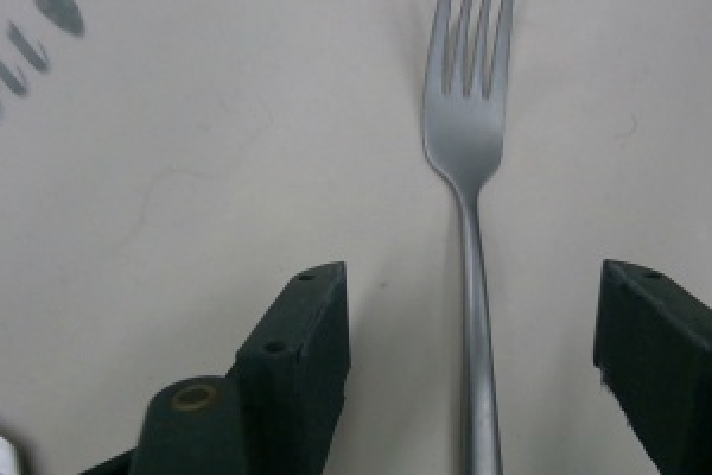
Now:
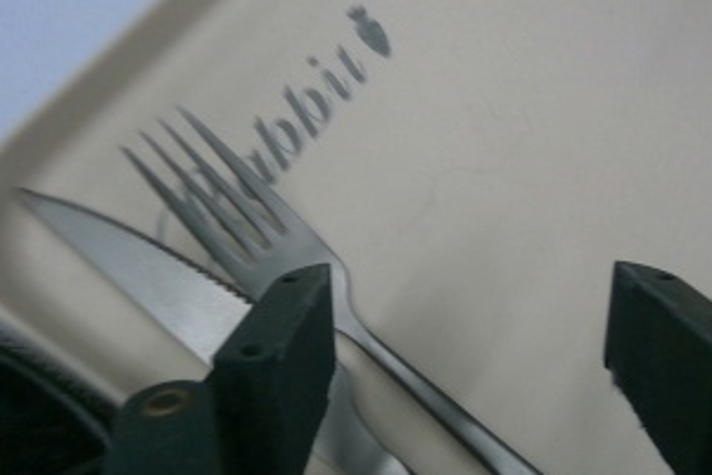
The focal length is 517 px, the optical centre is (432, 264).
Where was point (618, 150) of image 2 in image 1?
[377, 140]
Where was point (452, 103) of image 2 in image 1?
[167, 93]
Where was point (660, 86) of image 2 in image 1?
[433, 59]
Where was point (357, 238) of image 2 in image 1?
[38, 274]
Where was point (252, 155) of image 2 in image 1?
out of view
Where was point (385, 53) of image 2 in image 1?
[76, 31]
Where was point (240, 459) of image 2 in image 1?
on the gripper
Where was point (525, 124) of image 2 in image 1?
[263, 115]
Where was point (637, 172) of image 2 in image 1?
[400, 164]
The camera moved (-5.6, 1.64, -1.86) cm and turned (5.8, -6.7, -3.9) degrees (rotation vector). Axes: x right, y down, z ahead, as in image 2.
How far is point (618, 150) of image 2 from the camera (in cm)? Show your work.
Same point in image 1: (377, 140)
Lens distortion: small
Without the rotation = (377, 140) rotated by (-5.8, 6.7, 3.9) degrees = (445, 193)
Shift in x = 445 - 618 = -173 px
Pixels from centre = 445 - 432 = 13 px
Depth = (focal length * move right - pixels from centre * move ahead) / shift = (517 * (-5.6) - 13 * (-1.86)) / (-173) = (-2895.2 - (-24.18)) / (-173) = -2871.02 / (-173) = 16.6 cm
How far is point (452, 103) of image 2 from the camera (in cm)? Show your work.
Same point in image 1: (167, 93)
Lens distortion: small
Without the rotation = (167, 93) rotated by (-5.8, 6.7, 3.9) degrees = (255, 142)
Shift in x = 255 - 452 = -197 px
Pixels from centre = 255 - 432 = -177 px
Depth = (focal length * move right - pixels from centre * move ahead) / shift = (517 * (-5.6) - (-177) * (-1.86)) / (-197) = (-2895.2 - 329.22) / (-197) = -3224.42 / (-197) = 16.4 cm
